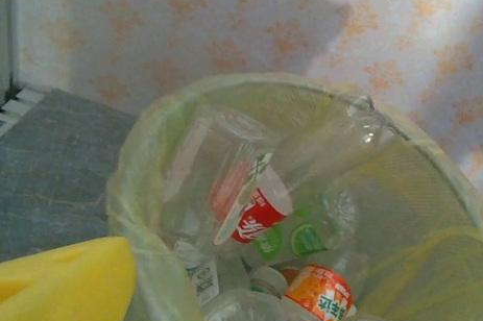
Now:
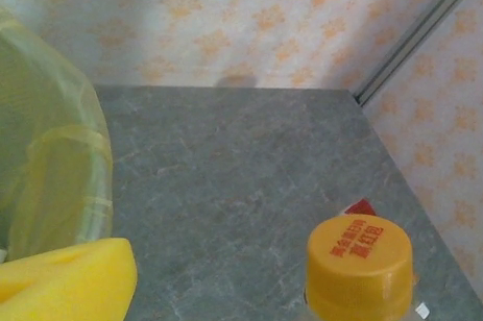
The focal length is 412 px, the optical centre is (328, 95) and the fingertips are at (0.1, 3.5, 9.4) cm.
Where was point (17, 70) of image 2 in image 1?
[434, 181]
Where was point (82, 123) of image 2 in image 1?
[481, 228]
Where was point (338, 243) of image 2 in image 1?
out of view
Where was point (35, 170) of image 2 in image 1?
[419, 253]
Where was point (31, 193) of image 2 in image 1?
[408, 269]
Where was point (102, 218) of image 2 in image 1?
out of view
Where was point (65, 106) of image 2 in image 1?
[468, 213]
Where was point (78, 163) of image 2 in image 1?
[472, 256]
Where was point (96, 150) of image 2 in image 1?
out of view
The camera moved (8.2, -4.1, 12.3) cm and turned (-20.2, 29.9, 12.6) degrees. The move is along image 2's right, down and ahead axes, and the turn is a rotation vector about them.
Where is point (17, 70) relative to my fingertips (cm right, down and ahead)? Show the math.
Match in image 1: (434, 181)
Lens distortion: small
Without the rotation = (434, 181) rotated by (20.2, -29.9, -12.6) degrees = (213, 31)
Parallax in x = 213 - 17 = 196 px
Pixels from centre = 213 - 328 = -115 px
Depth = (focal length × move right - pixels from centre × move ahead) / parallax = (412 × 8.2 - (-115) × 12.3) / 196 = (3378.4 - (-1414.5)) / 196 = 4792.9 / 196 = 24.5 cm
Right of the camera ≈ -18.8 cm
Down from the camera ≈ -1.5 cm
From the fingertips = (right, down, depth) - fingertips = (-18.8, -1.5, 24.5) - (0.1, 3.5, 9.4) = (-18.9, -5.0, 15.1) cm
Between the fingers? no
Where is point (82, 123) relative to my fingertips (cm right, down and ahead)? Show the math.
Match in image 1: (481, 228)
Lens distortion: small
Without the rotation = (481, 228) rotated by (20.2, -29.9, -12.6) degrees = (264, 63)
Parallax in x = 264 - 82 = 182 px
Pixels from centre = 264 - 328 = -64 px
Depth = (focal length × move right - pixels from centre × move ahead) / parallax = (412 × 8.2 - (-64) × 12.3) / 182 = (3378.4 - (-787.2)) / 182 = 4165.6 / 182 = 22.9 cm
Right of the camera = (x - centre x) × depth / focal length = (82 - 328) × 22.9 / 412 = -13.7 cm
Down from the camera = (y - centre y) × depth / focal length = (123 - 95) × 22.9 / 412 = 1.6 cm
From the fingertips = (right, down, depth) - fingertips = (-13.7, 1.6, 22.9) - (0.1, 3.5, 9.4) = (-13.8, -1.9, 13.5) cm
Between the fingers? no
